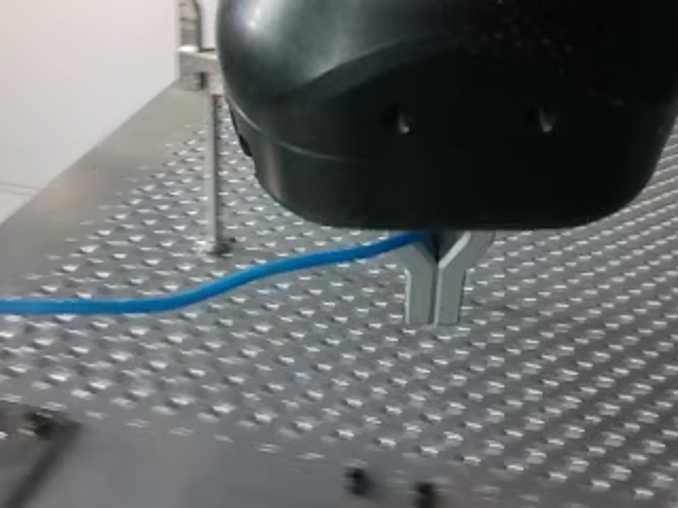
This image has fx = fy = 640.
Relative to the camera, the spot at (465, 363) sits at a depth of thirty-five centimetres.
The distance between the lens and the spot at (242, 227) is forty-four centimetres.
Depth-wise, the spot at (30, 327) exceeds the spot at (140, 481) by seven centimetres.
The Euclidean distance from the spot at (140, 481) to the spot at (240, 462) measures four centimetres.
